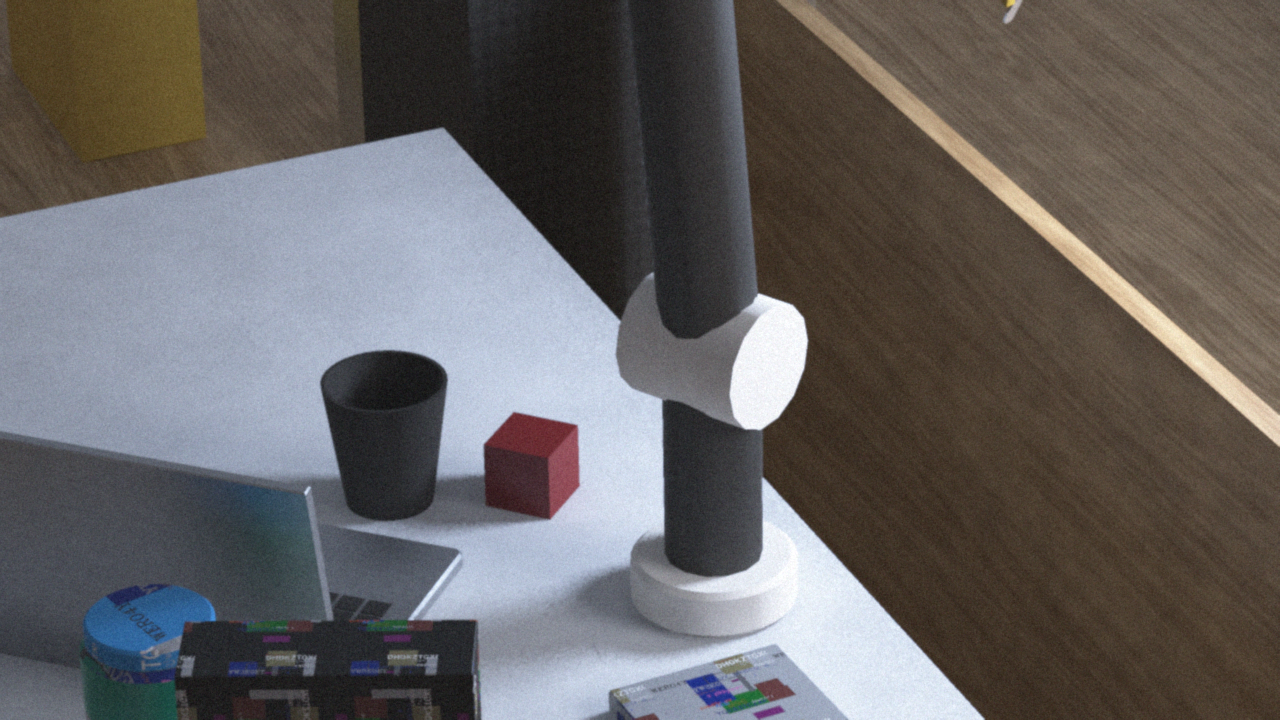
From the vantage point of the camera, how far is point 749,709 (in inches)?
113.66

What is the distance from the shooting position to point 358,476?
311.0cm

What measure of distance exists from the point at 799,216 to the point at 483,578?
0.597 metres

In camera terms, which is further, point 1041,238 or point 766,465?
point 766,465

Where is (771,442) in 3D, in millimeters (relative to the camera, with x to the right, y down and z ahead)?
(107, 67, 3701)

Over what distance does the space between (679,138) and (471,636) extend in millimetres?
385

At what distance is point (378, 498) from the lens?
311.6 centimetres

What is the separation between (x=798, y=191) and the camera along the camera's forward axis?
353.7 cm

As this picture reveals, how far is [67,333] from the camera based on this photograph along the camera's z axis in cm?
337.1

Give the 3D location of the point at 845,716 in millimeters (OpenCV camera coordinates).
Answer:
(130, 226, 2878)

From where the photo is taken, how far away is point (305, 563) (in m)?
2.827

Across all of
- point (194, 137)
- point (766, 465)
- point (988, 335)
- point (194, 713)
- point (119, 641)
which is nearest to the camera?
point (194, 713)

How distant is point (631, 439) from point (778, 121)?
42.1 cm

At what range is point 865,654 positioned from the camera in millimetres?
2969

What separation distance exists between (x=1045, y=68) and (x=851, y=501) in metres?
1.667

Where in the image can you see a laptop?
(186, 540)

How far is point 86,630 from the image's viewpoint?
2767mm

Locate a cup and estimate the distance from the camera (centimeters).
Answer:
(386,430), 308.0 centimeters

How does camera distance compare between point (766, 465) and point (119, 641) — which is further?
point (766, 465)
